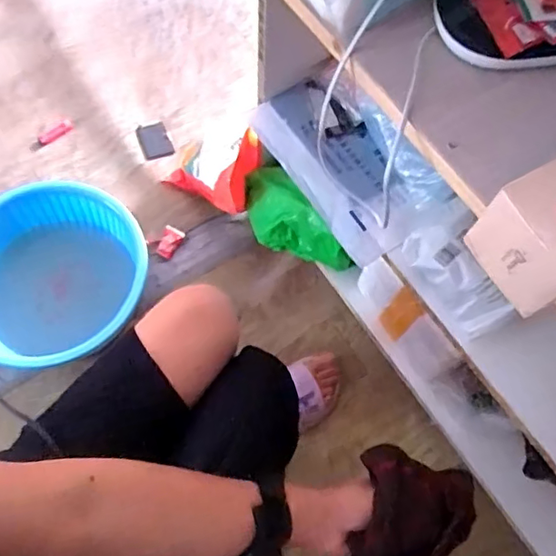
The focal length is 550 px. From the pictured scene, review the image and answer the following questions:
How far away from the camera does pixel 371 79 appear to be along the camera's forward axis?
506mm

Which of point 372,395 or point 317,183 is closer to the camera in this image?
point 317,183

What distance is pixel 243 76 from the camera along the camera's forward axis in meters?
1.317

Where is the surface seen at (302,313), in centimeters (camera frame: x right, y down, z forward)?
(4.7, 7.3, 110.9)

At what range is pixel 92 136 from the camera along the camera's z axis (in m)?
1.222

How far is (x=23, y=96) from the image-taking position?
1277 millimetres

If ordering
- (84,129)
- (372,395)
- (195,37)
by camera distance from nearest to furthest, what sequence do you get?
(372,395), (84,129), (195,37)

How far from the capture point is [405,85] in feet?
1.676

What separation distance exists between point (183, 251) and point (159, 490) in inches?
29.84

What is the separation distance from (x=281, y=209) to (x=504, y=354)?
1.253 feet

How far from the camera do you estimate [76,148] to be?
1222 millimetres

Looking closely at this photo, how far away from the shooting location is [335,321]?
108.7cm

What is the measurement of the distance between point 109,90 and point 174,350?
93.9 centimetres

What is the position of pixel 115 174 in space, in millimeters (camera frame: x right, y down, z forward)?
(-361, -228, 1220)

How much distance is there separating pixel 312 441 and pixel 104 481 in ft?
2.102

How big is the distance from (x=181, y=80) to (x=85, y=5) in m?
0.287

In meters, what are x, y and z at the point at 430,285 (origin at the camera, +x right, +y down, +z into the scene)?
(0.173, 0.009, 0.640)

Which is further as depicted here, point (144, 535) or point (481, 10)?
point (481, 10)

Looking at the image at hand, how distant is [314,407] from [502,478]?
32.1cm

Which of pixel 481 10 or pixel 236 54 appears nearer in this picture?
pixel 481 10

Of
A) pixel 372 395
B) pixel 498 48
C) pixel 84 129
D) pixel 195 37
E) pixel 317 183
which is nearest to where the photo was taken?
pixel 498 48

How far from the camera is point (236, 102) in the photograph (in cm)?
133.0

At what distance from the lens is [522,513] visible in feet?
2.676
